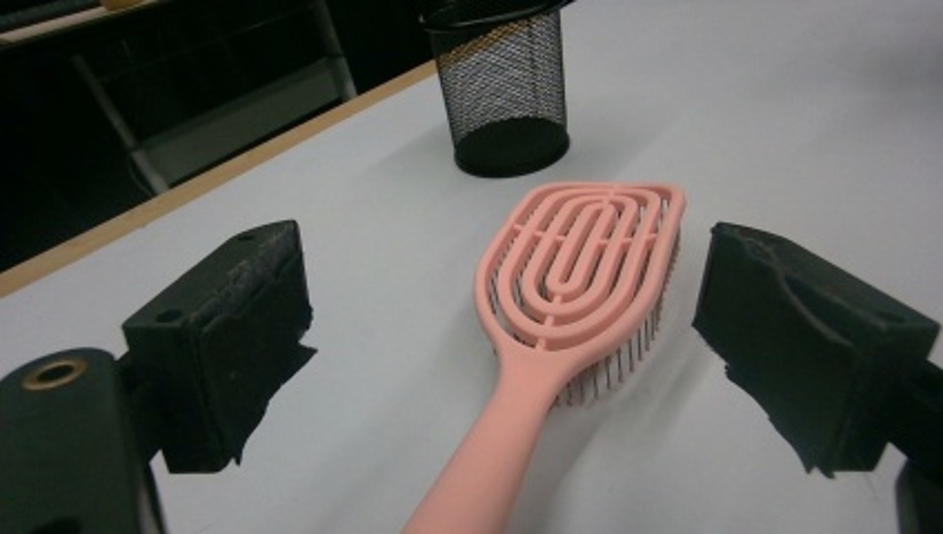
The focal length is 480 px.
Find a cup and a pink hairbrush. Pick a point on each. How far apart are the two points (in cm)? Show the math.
Cup: pixel (503, 94), depth ~ 29.6 cm
Pink hairbrush: pixel (577, 277), depth ~ 18.7 cm
Offset in the image plane ~ 11.2 cm
Depth offset = 29.6 - 18.7 = 10.9 cm
Distance = sqrt(offset in the image plane**2 + depth offset**2) = sqrt(11.2**2 + 10.9**2) = 15.6 cm
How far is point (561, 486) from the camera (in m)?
0.159
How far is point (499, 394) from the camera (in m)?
0.159
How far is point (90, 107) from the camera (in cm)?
132.0
